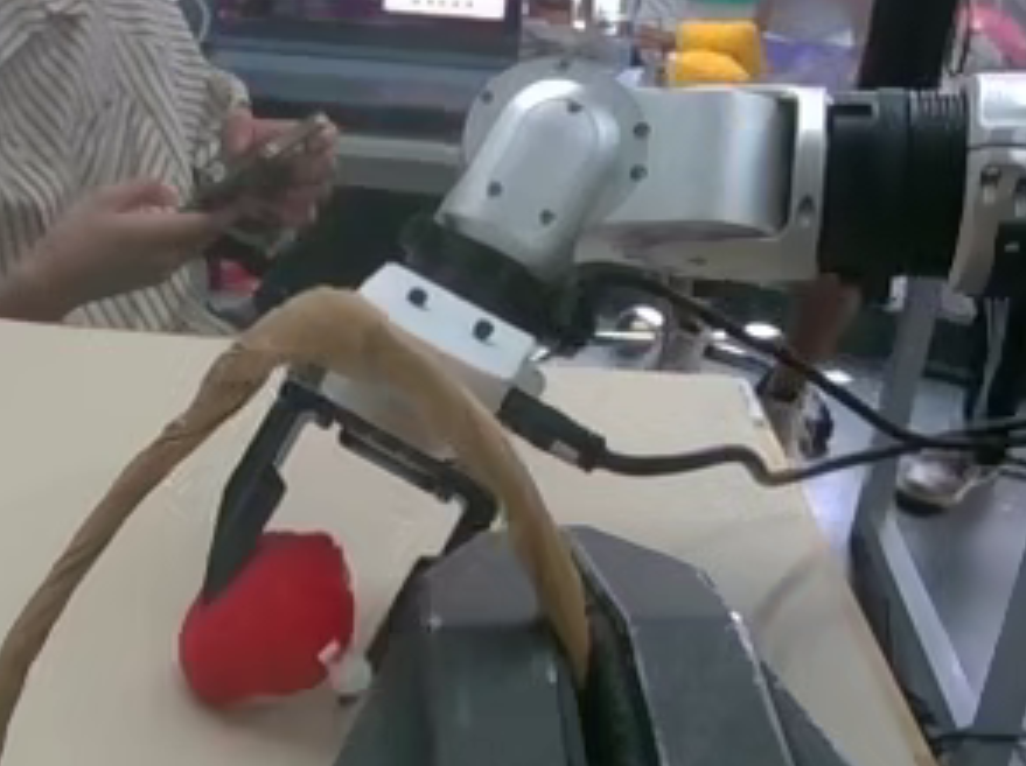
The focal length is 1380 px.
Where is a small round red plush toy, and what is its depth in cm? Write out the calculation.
Pixel: (274, 631)
Edge pixels: (184, 629), (350, 602)
Size in the image = √((350 - 184)² + (629 - 602)²) = 168 px
True size ≈ 5.3 cm
Depth = focal length · true size / size in the image = 1380 · 5.3 / 168 = 43.5 cm
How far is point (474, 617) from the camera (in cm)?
7.8
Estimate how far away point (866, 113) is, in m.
0.429
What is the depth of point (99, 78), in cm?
100.0
